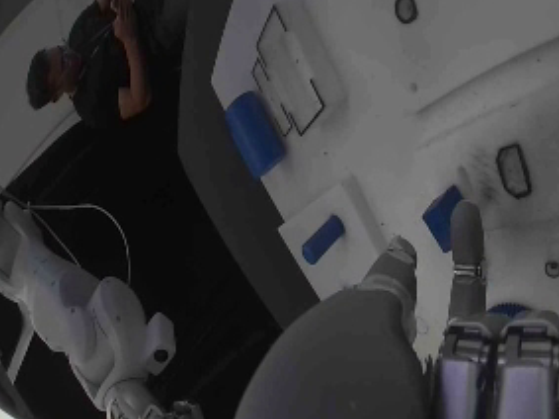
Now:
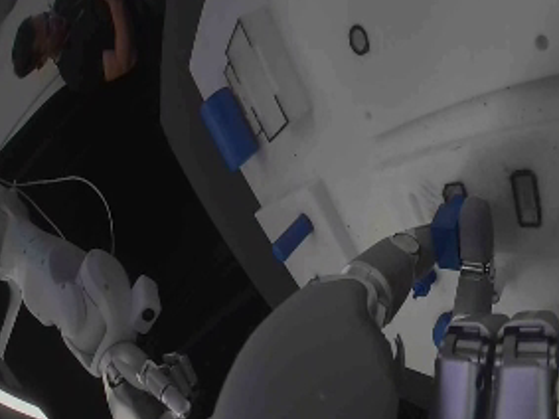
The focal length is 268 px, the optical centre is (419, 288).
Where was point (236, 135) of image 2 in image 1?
[261, 139]
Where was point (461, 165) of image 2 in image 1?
[517, 124]
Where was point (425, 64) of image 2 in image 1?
[478, 22]
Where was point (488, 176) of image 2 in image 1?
[547, 131]
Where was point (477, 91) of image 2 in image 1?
[532, 43]
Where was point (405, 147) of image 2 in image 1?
[453, 119]
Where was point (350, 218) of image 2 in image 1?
[386, 215]
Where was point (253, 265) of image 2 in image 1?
[273, 294]
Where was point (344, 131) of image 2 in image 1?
[383, 114]
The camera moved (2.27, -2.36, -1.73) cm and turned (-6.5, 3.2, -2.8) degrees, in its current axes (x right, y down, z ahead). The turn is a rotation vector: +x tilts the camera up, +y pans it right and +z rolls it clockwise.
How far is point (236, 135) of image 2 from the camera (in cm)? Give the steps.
In image 1: (261, 139)
Lens distortion: too large to triangulate
Depth: about 19.4 cm
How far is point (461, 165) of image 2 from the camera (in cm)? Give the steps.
In image 1: (517, 124)
Lens distortion: too large to triangulate
Depth: about 12.3 cm
